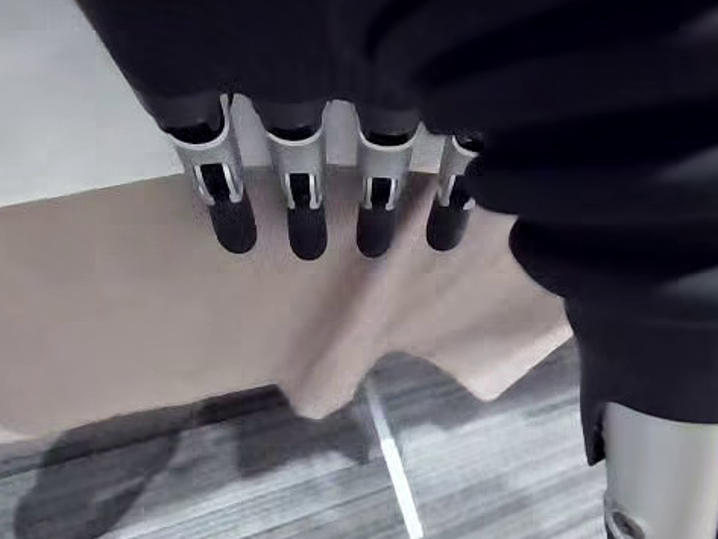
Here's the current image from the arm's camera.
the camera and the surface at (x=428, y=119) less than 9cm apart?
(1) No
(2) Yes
2
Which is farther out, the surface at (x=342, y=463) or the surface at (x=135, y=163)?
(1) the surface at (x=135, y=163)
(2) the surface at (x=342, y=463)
2
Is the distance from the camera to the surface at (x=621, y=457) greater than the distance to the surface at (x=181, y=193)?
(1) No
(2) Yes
1
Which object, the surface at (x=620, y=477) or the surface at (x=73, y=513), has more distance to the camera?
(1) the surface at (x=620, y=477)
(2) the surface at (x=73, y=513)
2
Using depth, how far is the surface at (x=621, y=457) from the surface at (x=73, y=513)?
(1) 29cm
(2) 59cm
2
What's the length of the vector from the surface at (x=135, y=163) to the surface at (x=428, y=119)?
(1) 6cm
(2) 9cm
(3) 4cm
2
